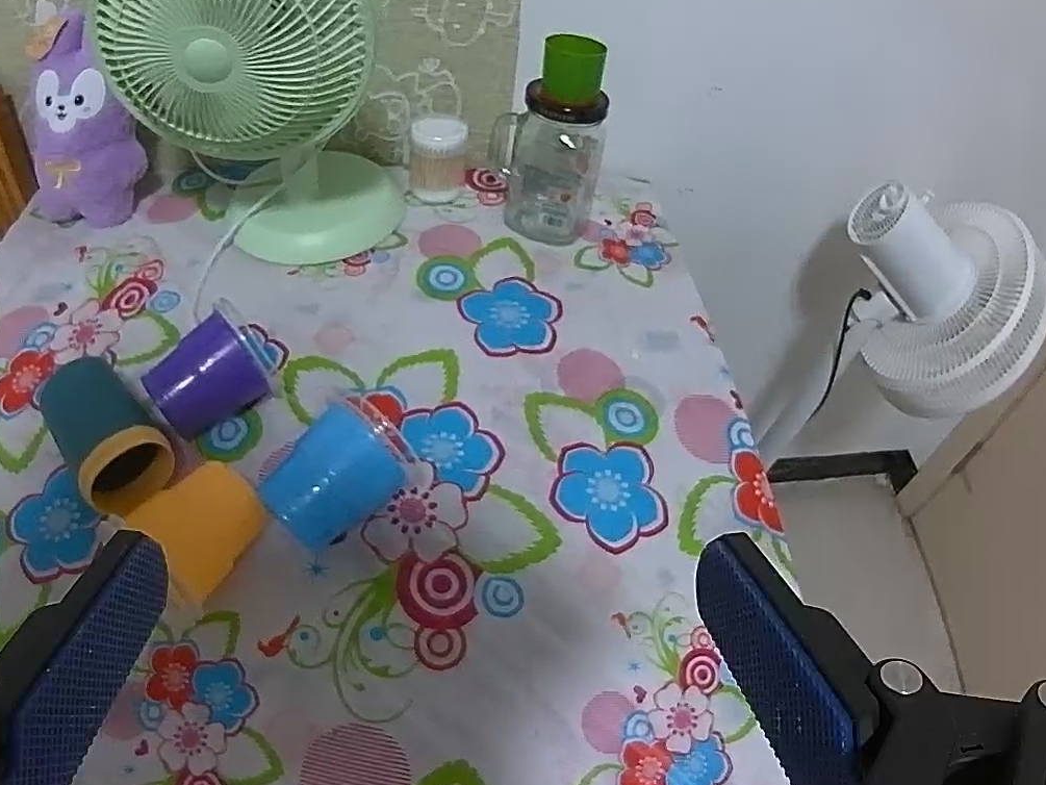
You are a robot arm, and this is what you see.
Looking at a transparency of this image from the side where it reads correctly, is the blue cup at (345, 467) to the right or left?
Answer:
Left
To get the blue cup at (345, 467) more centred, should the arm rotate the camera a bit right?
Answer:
No
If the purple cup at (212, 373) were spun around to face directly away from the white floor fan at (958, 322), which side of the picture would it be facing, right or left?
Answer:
Left
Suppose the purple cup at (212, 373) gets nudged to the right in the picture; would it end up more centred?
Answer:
Yes
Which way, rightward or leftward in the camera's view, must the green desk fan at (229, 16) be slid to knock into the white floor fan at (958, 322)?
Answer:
Rightward
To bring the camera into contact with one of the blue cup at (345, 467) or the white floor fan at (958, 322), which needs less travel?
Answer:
The blue cup
